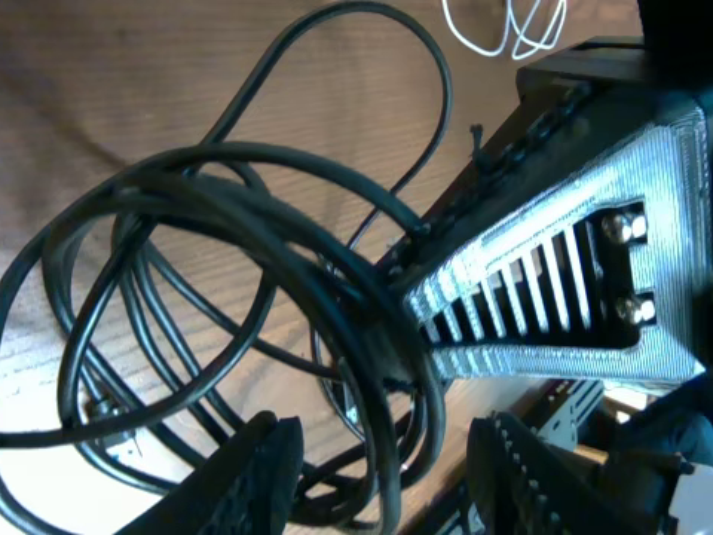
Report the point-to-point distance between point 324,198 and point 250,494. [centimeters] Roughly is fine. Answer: 24 cm
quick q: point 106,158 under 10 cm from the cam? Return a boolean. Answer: false
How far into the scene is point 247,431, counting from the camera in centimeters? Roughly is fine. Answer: 8 cm
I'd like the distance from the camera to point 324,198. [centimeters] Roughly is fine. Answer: 30 cm
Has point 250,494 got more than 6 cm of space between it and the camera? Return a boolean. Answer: true
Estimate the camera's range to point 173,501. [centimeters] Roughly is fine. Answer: 6 cm
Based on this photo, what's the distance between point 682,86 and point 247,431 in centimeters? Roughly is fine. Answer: 10 cm
